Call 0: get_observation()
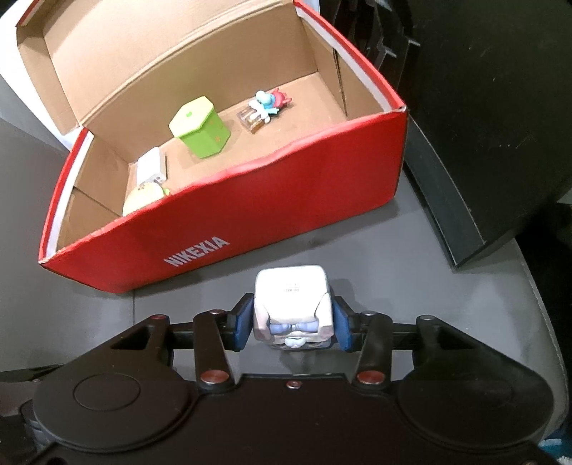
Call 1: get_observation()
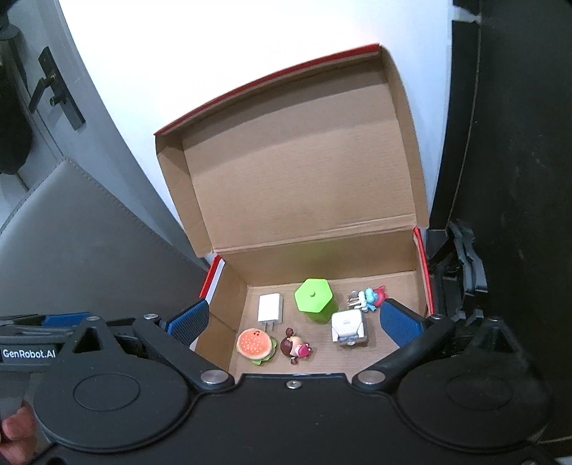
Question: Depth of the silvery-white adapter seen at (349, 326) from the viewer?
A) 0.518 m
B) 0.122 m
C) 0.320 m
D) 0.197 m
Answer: C

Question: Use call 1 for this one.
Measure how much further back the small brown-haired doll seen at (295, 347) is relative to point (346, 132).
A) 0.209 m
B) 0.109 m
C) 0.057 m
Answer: C

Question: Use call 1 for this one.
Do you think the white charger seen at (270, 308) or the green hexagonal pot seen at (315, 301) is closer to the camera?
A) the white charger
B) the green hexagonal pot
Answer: B

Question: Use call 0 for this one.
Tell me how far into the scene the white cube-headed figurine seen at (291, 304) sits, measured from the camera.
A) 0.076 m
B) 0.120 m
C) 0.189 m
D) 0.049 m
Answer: B

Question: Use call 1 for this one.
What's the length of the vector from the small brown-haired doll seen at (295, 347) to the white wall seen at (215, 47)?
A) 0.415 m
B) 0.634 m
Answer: A

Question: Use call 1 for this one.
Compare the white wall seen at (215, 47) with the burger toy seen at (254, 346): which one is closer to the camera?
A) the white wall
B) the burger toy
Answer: A

